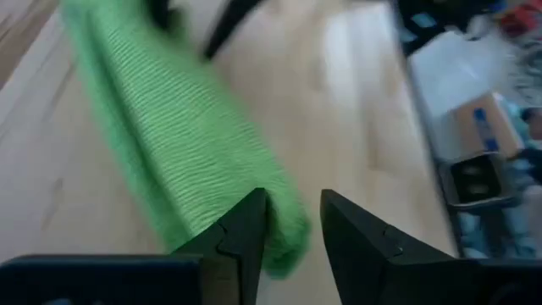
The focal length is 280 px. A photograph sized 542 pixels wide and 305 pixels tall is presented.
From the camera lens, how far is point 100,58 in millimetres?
130

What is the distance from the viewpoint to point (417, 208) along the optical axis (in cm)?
21.7

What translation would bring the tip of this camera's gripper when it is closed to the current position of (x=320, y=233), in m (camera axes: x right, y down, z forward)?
(0.017, 0.027, 0.050)

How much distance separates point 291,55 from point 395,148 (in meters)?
0.119

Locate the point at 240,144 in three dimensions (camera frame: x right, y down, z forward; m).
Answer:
(-0.014, -0.005, 0.120)

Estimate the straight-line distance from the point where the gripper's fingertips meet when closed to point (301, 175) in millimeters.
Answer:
61

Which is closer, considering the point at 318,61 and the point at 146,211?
the point at 146,211

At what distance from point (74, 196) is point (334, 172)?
0.143 m

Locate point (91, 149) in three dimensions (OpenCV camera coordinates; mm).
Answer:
(-78, -2, 117)

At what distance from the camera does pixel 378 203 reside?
0.195 m

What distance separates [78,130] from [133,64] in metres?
0.038

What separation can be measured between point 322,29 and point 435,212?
0.623 ft

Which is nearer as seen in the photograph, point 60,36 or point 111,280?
point 111,280

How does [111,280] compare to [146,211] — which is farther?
[146,211]

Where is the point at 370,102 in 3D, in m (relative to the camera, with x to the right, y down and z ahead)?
(0.087, -0.047, 0.246)

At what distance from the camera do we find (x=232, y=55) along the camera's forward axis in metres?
0.182

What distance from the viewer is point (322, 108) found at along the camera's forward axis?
206 mm

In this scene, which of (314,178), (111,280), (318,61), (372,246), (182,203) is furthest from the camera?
(318,61)

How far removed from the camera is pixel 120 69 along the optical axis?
0.410ft

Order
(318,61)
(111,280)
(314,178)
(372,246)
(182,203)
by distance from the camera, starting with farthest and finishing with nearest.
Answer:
(318,61) > (314,178) > (182,203) > (372,246) > (111,280)

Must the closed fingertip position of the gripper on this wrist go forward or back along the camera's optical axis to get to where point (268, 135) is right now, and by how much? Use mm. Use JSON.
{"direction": "forward", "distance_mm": 61}

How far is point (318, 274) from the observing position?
0.147 m

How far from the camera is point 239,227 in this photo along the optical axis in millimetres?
72

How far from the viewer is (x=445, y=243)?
8.69 inches

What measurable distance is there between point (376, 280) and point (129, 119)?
11.8cm

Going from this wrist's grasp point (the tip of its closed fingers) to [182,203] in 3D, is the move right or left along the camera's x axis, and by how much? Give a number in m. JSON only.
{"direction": "left", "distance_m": 0.047}
